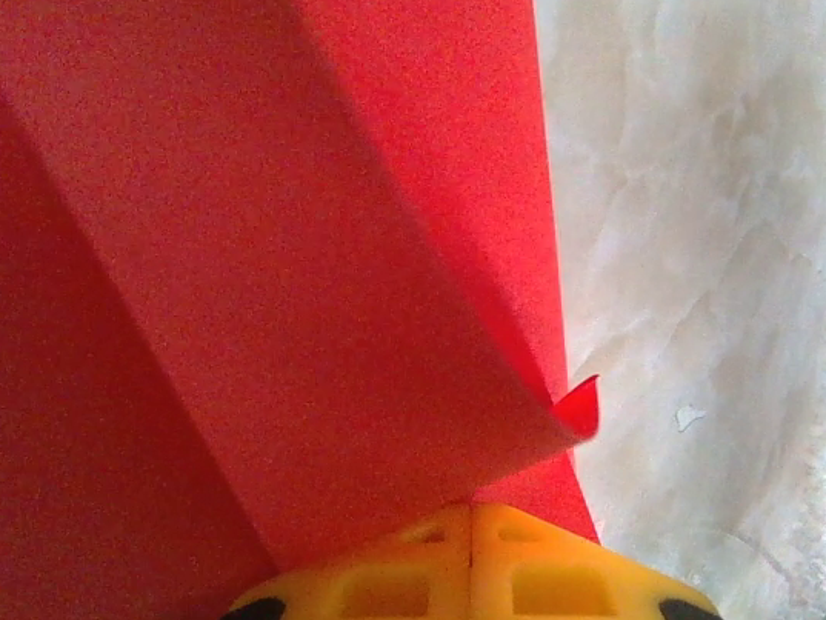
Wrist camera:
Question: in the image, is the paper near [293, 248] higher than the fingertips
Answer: yes

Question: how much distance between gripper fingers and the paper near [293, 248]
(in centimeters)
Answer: 5.6 cm

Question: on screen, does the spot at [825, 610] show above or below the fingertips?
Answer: below

